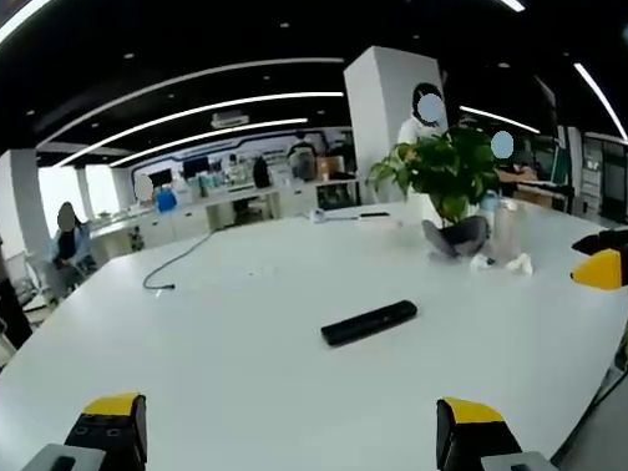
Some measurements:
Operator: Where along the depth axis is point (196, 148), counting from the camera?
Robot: It's about 502.2 centimeters away.
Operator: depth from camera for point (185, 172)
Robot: 468.2 centimeters, roughly.
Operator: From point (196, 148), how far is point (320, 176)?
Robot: The distance is about 334.0 centimeters.
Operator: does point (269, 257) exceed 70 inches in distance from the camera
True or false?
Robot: False
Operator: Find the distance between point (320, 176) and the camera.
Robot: Depth: 320.9 centimeters.
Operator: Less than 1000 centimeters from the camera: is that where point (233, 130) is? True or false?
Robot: True
